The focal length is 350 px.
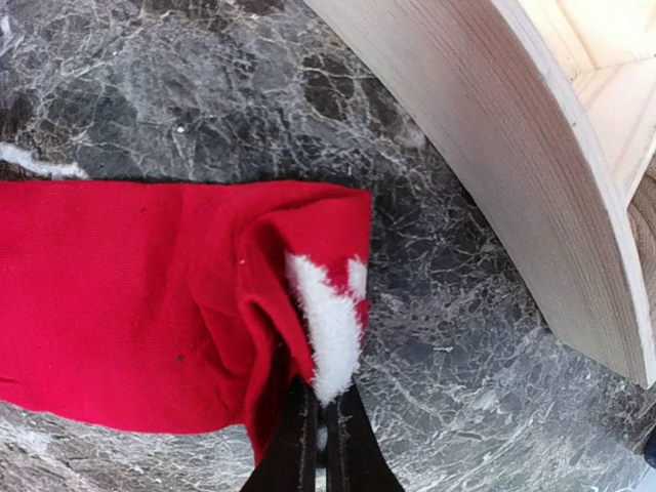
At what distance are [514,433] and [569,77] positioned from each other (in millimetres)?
161

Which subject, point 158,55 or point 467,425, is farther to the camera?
point 467,425

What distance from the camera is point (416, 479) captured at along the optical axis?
128 mm

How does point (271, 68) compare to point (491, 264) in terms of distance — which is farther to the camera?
point (491, 264)

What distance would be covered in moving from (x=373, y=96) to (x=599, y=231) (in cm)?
7.0

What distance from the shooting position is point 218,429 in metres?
0.098

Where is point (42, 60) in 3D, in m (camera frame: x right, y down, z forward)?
(-0.082, -0.055, 0.072)

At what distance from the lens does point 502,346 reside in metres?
0.122

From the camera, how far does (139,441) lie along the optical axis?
100 mm

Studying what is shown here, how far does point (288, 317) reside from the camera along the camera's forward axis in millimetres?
75

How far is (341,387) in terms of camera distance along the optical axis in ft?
0.244

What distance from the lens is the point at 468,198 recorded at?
0.107 metres

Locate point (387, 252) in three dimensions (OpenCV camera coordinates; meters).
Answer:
(0.021, 0.002, 0.104)

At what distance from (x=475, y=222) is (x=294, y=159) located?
0.204 feet

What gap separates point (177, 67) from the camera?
8.2 centimetres

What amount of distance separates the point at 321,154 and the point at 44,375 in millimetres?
112

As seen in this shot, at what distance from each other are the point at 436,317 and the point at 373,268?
3.0cm

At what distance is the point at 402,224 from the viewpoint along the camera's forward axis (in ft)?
0.338

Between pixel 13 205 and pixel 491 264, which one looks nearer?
pixel 13 205

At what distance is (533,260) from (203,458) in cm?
13.2

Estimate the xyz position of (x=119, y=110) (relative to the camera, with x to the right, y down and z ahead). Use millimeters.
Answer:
(-54, -37, 81)
